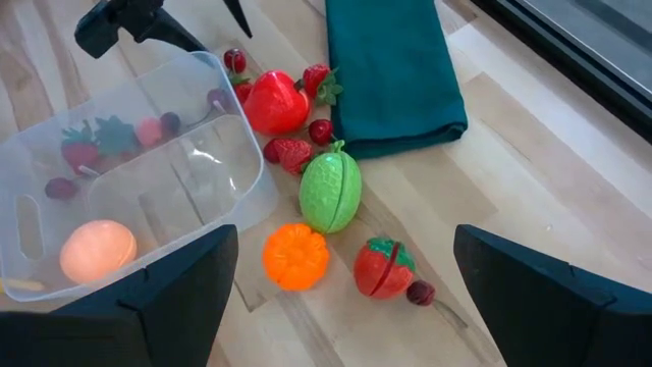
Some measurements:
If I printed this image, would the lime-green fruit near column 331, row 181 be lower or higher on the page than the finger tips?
Higher.

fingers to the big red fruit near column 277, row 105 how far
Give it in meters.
0.21 meters.

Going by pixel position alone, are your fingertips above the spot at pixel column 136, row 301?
Yep.

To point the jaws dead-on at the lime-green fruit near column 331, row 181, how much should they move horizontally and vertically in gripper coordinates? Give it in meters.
0.01 meters to the left, 0.03 meters down.

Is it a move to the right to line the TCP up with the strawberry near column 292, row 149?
Nope.

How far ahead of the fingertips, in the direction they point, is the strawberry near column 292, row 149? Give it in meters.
0.19 meters.

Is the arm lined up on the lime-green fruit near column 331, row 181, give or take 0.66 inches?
Nope.

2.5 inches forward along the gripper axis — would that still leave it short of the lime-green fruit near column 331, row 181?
Yep.

